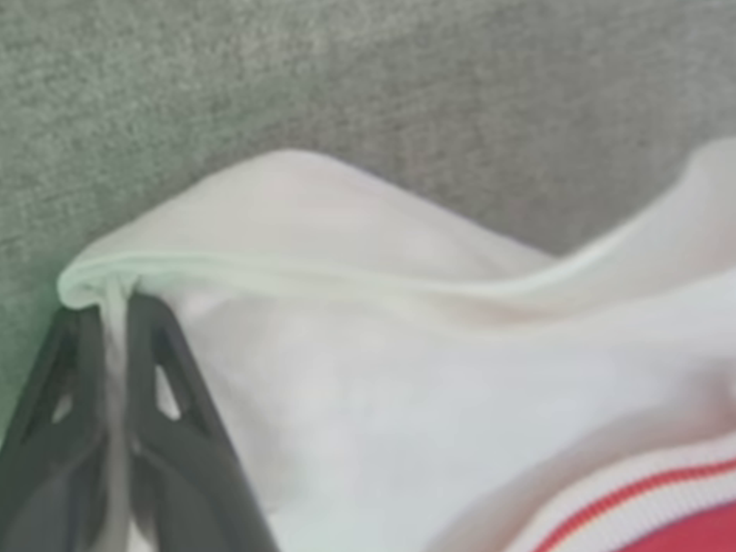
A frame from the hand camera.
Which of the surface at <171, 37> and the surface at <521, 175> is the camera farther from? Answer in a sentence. The surface at <521, 175> is the farther one.
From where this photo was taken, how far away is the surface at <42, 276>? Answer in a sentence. It's about 8.9 centimeters away.
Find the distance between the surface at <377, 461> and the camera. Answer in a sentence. It's 11.5 centimeters away.
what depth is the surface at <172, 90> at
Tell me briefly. Looks like 8.8 centimeters.
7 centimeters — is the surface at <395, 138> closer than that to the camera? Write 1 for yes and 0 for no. 0
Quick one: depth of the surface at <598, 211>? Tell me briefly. 12.6 centimeters, roughly.
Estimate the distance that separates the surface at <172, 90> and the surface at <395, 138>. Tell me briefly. About 3.1 centimeters, straight-line.
